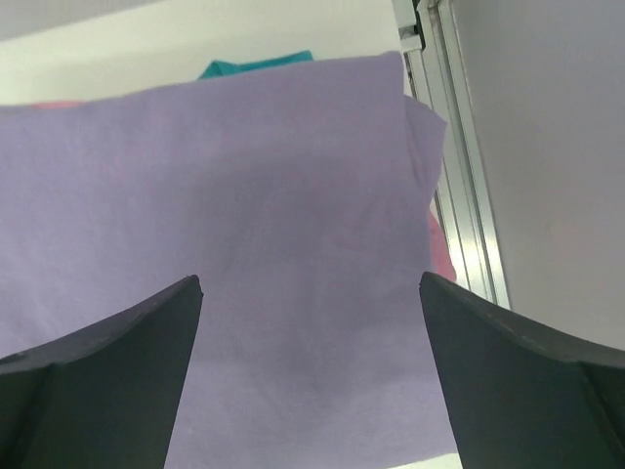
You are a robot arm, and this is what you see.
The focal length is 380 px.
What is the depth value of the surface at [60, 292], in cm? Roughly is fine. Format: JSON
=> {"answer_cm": 29}
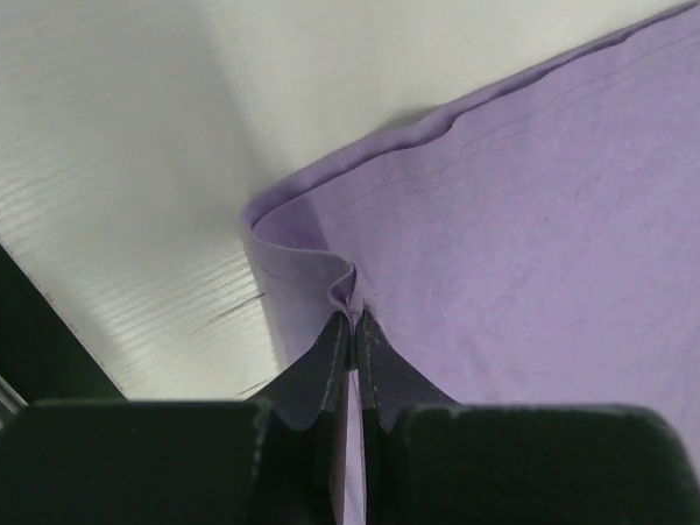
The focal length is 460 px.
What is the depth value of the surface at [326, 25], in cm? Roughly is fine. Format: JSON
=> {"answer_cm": 16}
